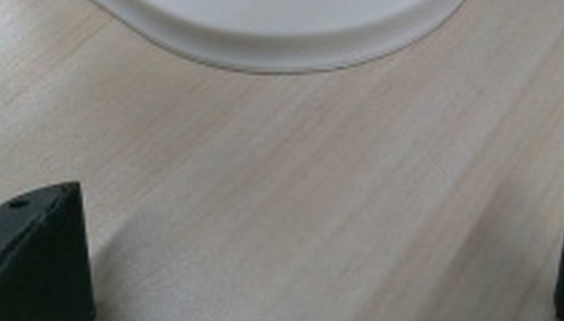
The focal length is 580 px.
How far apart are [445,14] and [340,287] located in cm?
7.1

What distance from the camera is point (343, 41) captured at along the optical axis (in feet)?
0.422

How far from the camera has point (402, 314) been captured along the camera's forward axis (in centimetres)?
10.1

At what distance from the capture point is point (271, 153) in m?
0.119

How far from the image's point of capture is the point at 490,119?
12.3cm

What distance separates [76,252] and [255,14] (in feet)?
0.218

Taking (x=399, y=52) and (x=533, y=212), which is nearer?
(x=533, y=212)

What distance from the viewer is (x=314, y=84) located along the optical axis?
5.08 inches

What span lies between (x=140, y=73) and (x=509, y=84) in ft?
0.266

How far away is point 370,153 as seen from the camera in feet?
0.391

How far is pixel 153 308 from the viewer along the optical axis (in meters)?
0.103

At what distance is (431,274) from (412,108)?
3.7 cm

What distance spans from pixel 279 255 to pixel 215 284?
0.043ft

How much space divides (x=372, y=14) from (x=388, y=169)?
0.114 ft

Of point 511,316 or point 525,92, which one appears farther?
point 525,92

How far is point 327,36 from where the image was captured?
0.126 meters

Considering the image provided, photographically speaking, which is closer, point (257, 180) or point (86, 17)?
point (257, 180)

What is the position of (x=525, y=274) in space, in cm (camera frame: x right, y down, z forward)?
(4.4, 2.1, 10.5)

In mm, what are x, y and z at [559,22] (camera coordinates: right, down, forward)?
(65, -32, 137)

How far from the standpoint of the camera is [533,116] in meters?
0.123

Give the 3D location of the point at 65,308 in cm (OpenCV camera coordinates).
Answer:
(-3.1, 2.1, 8.1)
